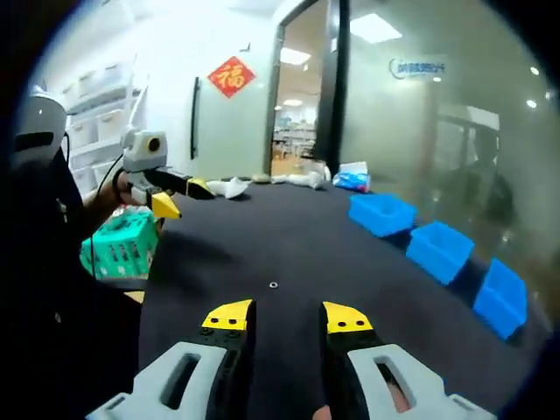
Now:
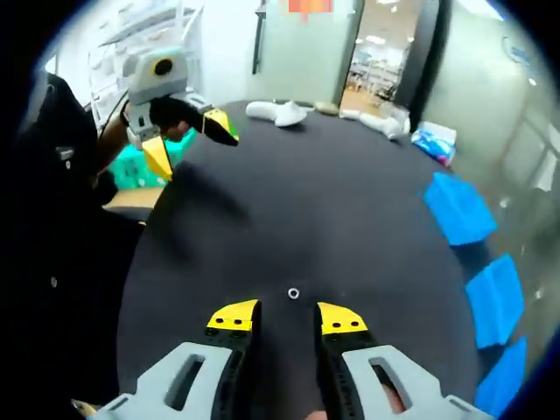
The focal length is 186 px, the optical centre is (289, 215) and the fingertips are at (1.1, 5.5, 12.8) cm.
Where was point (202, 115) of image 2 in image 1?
[186, 181]
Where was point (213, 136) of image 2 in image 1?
[196, 196]
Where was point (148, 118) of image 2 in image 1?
[147, 181]
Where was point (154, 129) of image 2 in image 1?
[156, 187]
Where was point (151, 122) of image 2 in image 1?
[151, 183]
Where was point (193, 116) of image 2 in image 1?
[178, 183]
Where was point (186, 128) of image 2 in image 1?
[172, 193]
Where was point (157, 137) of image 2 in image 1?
[161, 193]
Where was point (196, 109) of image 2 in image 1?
[180, 177]
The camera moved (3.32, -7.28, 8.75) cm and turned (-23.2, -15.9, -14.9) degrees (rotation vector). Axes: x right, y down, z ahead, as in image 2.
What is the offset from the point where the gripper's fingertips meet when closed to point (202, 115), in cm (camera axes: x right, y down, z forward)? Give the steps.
In image 1: (186, 181)
Lens distortion: noticeable, but triangulation still works here
Corrected for the turn = (186, 181) rotated by (23.2, 15.9, 14.9) degrees = (256, 78)
Shift in x = 256 - 202 = 54 px
Pixels from centre = 256 - 289 = -33 px
Depth = (focal length · move right - pixels from centre · move ahead) / shift = (186 · 3.32 - (-33) · 8.75) / 54 = (617.52 - (-288.75)) / 54 = 906.27 / 54 = 16.8 cm
Right of the camera ≈ -9.6 cm
Down from the camera ≈ -11.1 cm
From the fingertips = (right, down, depth) - fingertips = (-9.6, -11.1, 16.8) - (1.1, 5.5, 12.8) = (-10.7, -16.6, 4.0) cm
Would the fingertips close on that exact spot? no
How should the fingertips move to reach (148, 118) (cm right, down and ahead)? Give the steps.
In image 1: (147, 181)
Lens distortion: too large to triangulate
Estimated depth ≈ 14.5 cm
Right of the camera ≈ -16.2 cm
Down from the camera ≈ -11.2 cm
From the fingertips = (right, down, depth) - fingertips = (-16.2, -11.2, 14.5) - (1.1, 5.5, 12.8) = (-17.3, -16.7, 1.7) cm
Would the fingertips close on that exact spot? no
